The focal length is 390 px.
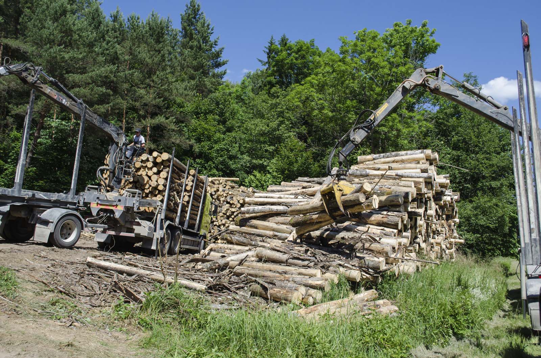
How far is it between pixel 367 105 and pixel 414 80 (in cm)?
1291

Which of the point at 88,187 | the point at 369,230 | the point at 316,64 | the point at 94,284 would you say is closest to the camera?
the point at 94,284

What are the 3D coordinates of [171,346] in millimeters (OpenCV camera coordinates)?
(-1172, 1982, 4594)

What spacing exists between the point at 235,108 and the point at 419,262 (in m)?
24.9

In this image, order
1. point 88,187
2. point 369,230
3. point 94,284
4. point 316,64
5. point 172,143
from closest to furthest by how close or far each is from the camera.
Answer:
point 94,284 → point 369,230 → point 88,187 → point 172,143 → point 316,64

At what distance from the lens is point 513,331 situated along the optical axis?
6.74 meters

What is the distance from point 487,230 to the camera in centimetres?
2061

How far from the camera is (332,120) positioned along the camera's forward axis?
24062mm

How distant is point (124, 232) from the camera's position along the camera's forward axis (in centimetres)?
1038

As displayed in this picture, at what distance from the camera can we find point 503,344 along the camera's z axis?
5914mm

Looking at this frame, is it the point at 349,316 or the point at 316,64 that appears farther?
the point at 316,64

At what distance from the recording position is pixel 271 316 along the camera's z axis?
190 inches

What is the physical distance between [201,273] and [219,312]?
193cm

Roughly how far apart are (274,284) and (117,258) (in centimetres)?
427

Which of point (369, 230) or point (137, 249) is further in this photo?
point (137, 249)

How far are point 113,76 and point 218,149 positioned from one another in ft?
28.5

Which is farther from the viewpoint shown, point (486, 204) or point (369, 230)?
point (486, 204)

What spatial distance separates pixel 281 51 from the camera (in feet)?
136

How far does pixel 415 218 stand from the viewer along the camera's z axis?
11.1 meters

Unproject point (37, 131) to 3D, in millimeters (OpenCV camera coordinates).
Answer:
(-12586, -2579, 20891)

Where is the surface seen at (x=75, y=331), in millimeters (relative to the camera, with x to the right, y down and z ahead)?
(-2452, 1924, 4883)

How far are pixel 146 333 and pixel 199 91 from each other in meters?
31.5

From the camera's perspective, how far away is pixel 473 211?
2100 cm
